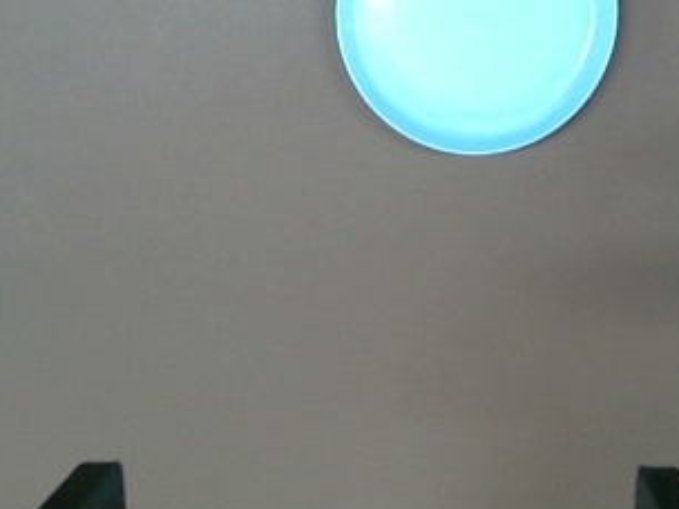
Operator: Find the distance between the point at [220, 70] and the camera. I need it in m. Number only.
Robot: 0.612
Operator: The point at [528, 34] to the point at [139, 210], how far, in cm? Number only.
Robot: 30.6
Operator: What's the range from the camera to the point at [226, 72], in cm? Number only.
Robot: 61.1
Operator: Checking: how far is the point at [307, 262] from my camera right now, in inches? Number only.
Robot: 25.0
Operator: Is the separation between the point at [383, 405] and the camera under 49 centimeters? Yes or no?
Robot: no
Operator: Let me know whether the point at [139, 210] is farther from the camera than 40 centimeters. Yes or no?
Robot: yes
